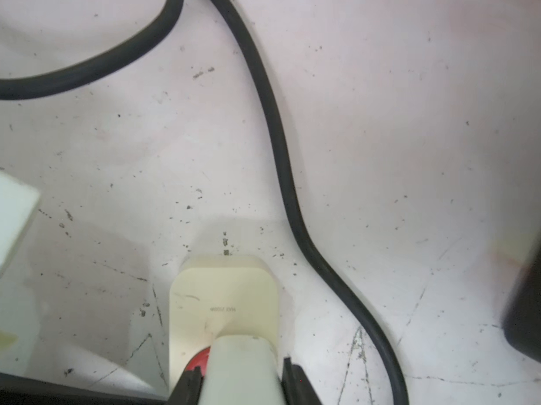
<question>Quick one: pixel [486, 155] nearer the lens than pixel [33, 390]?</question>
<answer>No.</answer>
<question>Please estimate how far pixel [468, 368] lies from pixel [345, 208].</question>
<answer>Around 10.3 cm.</answer>
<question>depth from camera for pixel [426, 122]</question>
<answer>Around 16.4 cm.</answer>
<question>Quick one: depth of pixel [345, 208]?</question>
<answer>Around 15.6 cm.</answer>
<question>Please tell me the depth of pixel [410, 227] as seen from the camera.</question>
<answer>Around 16.1 cm.</answer>
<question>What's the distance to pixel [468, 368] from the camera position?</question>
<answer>Around 16.4 cm.</answer>
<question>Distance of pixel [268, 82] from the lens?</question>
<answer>Around 14.7 cm.</answer>
